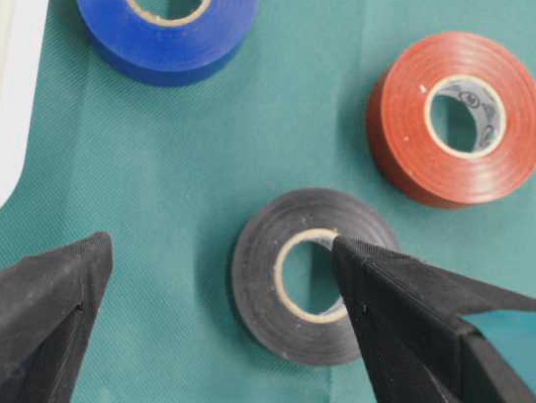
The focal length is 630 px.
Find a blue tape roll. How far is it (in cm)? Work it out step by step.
Position in the image: (165, 54)
Opposite edges: (93, 38), (242, 38)
Apparent span = 242 - 93 = 149 px
Real span ~ 6.0 cm
Depth = focal length * real span / apparent span = 630 * 6.0 / 149 = 25.4 cm
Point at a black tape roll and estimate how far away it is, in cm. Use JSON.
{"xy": [314, 214], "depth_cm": 24.9}
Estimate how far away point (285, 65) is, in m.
0.276
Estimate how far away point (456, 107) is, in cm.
28.5
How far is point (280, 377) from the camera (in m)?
0.255
